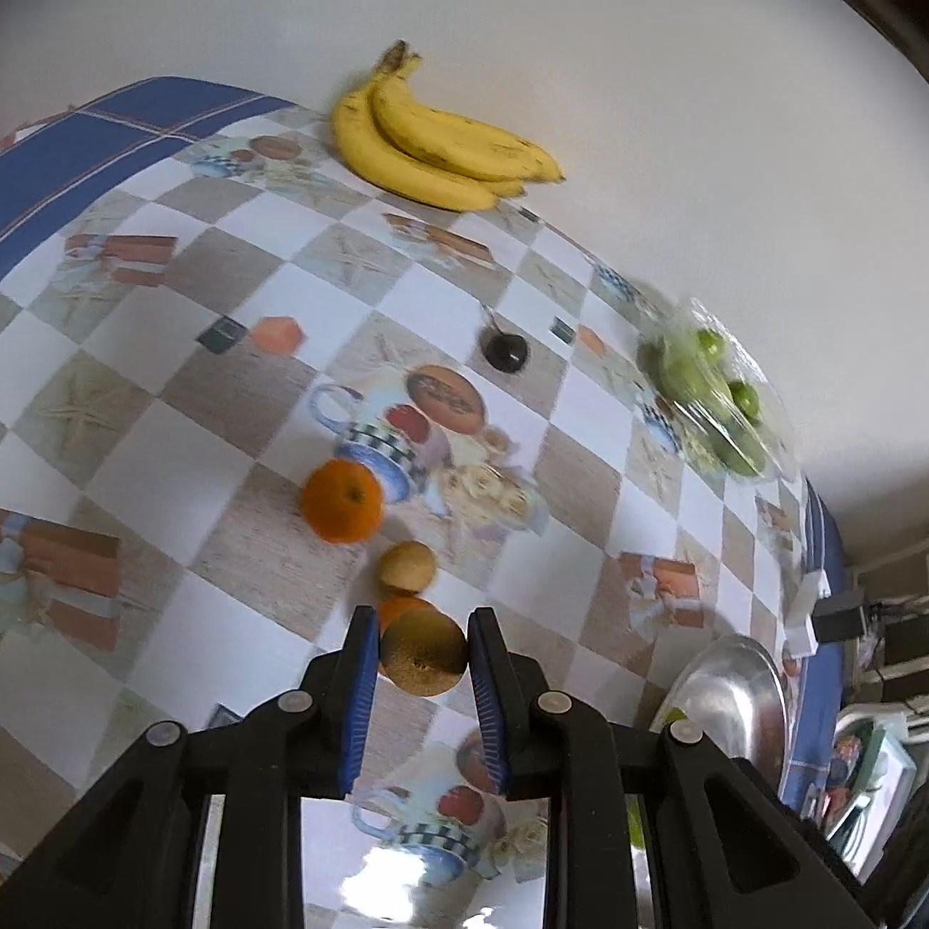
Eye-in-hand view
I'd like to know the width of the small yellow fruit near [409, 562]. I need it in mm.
It's about 26 mm across.
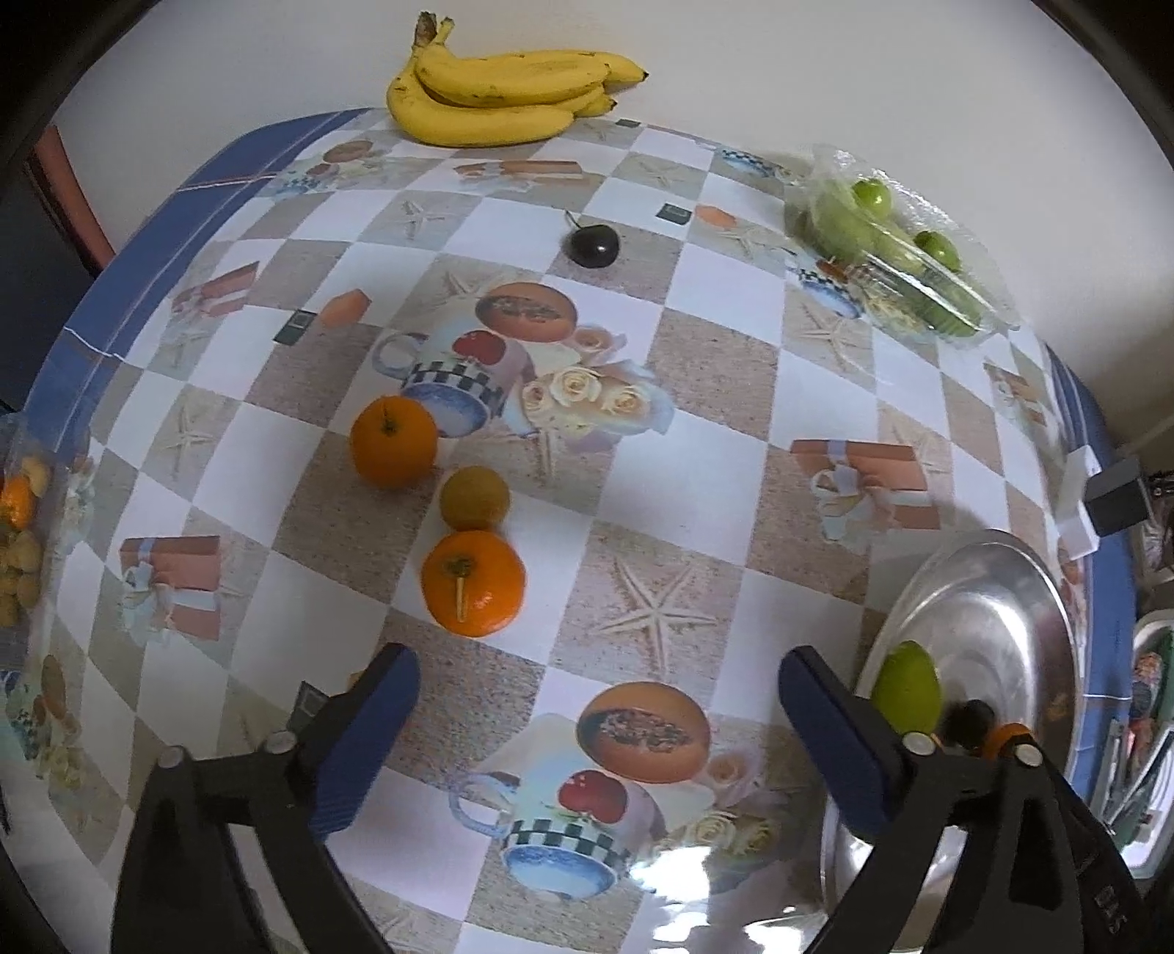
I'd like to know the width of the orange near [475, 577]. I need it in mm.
It's about 36 mm across.
